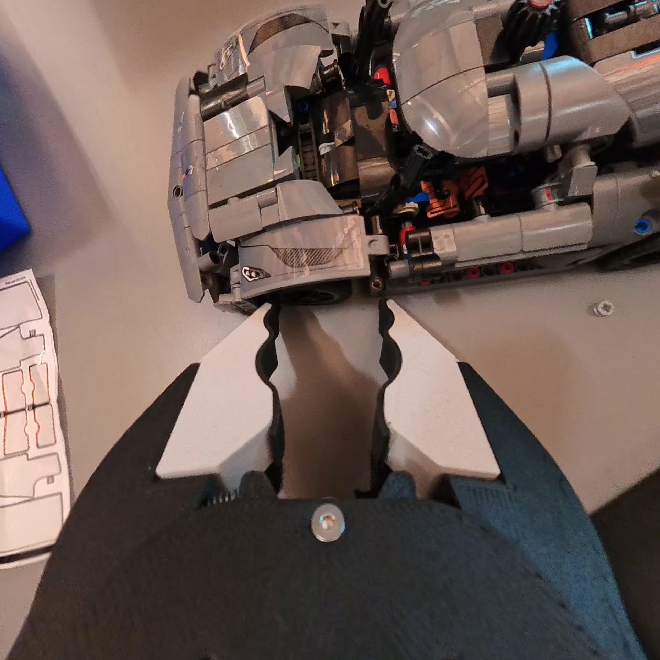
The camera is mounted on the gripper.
Operator: Looking at this photo, would you say pixel (221, 435) is nearer to the camera than pixel (249, 268)?
Robot: yes
Operator: What depth would a depth sensor at the camera report for pixel (590, 614) in cm?
Robot: It's roughly 4.2 centimeters from the lens.
Operator: Could you tell me how far apart pixel (395, 202) and pixel (286, 175) really are in cm?
Robot: It comes to 4.4 centimeters.
